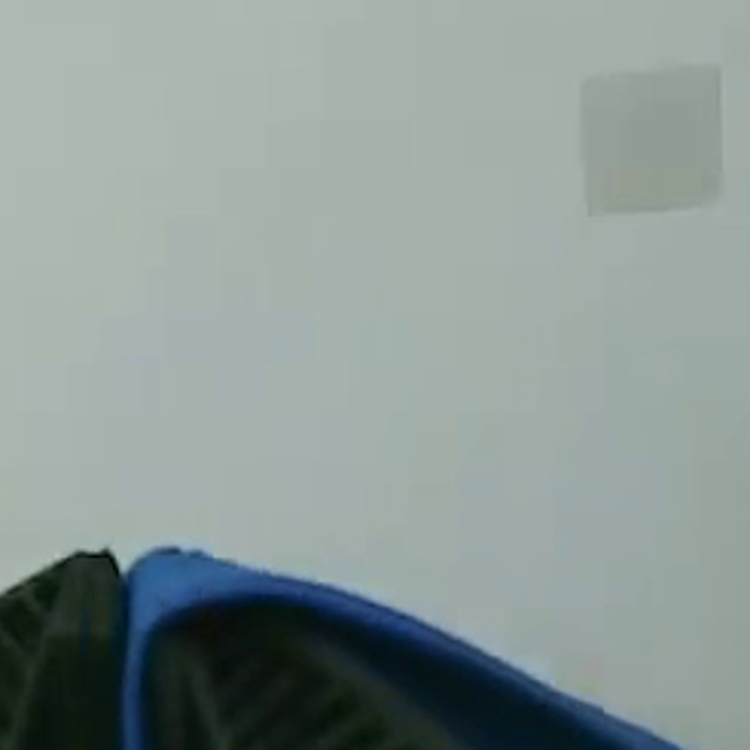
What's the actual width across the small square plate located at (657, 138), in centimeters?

About 5.8 cm

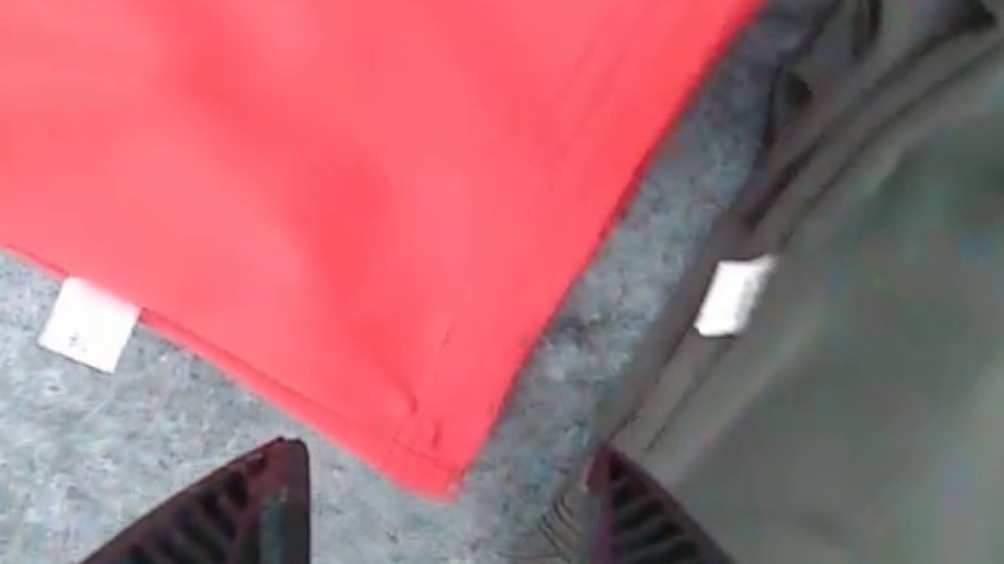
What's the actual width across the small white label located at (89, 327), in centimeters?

About 1.7 cm

